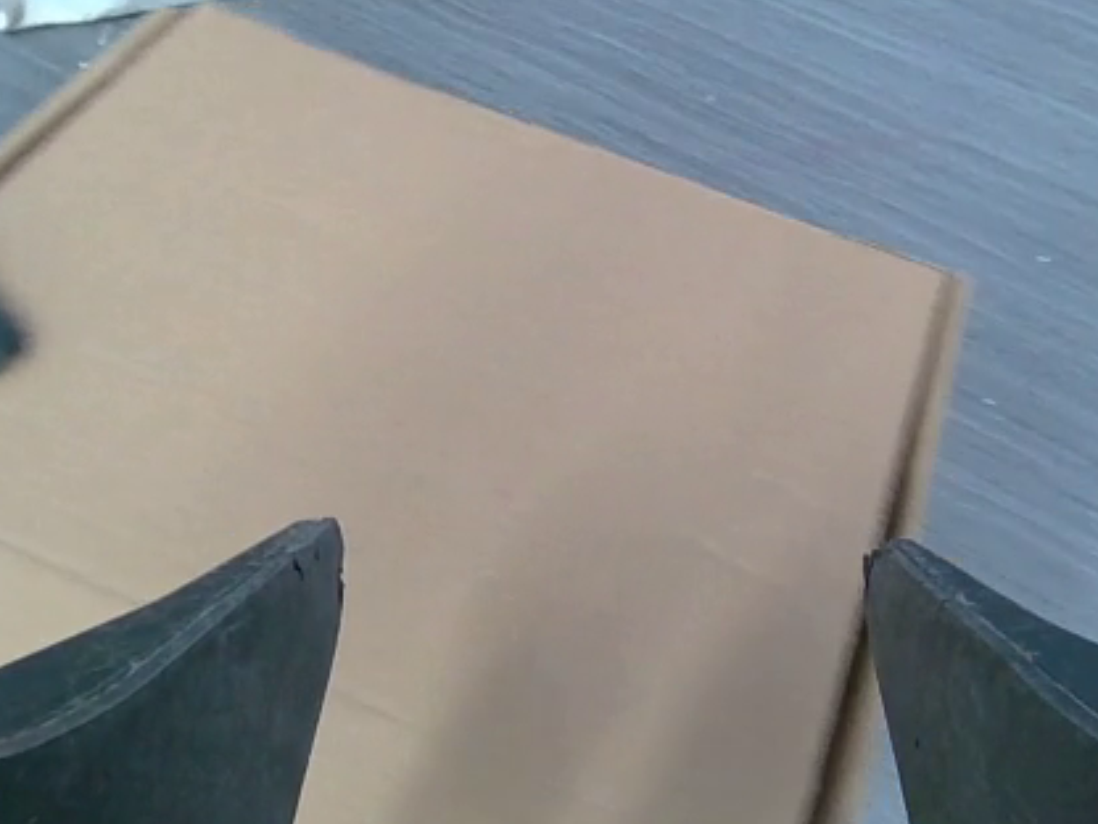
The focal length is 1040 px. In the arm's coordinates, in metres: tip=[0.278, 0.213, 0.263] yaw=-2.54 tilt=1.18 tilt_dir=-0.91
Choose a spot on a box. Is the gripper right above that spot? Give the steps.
Box: at (611, 415)
Where the gripper would land: (657, 621)
Offset right in the image ≈ -0.012 m
Offset up in the image ≈ 0.051 m
Image right, in the arm's axes = (cos(yaw), sin(yaw)) = (cos(-2.54), sin(-2.54)) = (-0.824, -0.566)
Image up, in the arm's axes = (-sin(yaw), cos(yaw)) = (0.566, -0.824)
Move = offset right * image right + offset up * image up = -0.012 * (-0.824, -0.566) + 0.051 * (0.566, -0.824) = (0.039, -0.035) m
Goal = tip + move = (0.278, 0.213) + (0.039, -0.035) = (0.317, 0.178) m
Distance to move = sqrt(0.039^2 + (-0.035)^2) = 0.052 m
Lined up (within 0.02 m)? 0.052 >= 0.02, so no
